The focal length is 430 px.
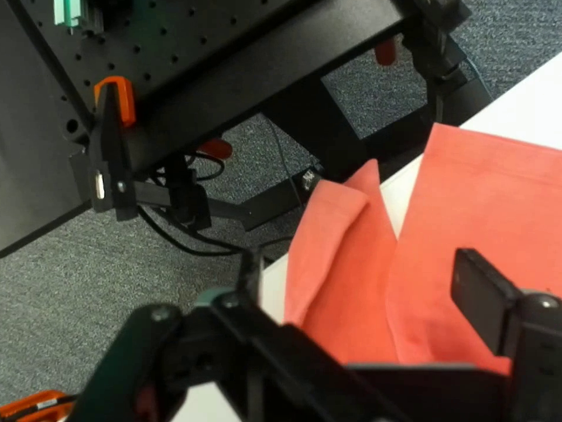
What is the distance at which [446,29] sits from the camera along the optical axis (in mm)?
245

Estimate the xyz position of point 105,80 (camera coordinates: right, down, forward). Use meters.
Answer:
(-0.132, -0.098, 0.321)

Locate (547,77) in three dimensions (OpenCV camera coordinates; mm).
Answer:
(156, -78, 255)

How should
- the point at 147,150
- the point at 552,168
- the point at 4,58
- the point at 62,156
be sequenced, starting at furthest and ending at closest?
the point at 4,58 → the point at 62,156 → the point at 147,150 → the point at 552,168

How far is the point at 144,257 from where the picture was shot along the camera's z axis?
1.276 m

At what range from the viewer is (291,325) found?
0.334 ft

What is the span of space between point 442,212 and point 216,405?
0.683 ft

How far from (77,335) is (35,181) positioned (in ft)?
3.709

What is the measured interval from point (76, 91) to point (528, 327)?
0.351 metres

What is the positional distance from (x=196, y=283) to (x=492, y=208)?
1038 mm

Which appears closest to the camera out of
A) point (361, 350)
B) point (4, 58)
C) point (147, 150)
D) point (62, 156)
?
point (361, 350)

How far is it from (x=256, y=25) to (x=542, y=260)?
23.3 centimetres

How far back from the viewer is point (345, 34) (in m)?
0.285

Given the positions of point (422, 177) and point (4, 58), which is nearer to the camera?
point (422, 177)

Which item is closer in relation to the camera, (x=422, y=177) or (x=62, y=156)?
(x=422, y=177)

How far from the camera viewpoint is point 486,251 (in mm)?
258

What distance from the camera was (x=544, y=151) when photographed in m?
0.252

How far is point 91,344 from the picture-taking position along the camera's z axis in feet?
4.316

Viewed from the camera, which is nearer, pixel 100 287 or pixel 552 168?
pixel 552 168

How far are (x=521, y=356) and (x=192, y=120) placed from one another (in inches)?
10.90

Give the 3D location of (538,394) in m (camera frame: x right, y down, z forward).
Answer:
(0.046, 0.033, 0.077)

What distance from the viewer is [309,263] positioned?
11.42 inches

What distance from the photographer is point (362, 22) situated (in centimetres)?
28.2
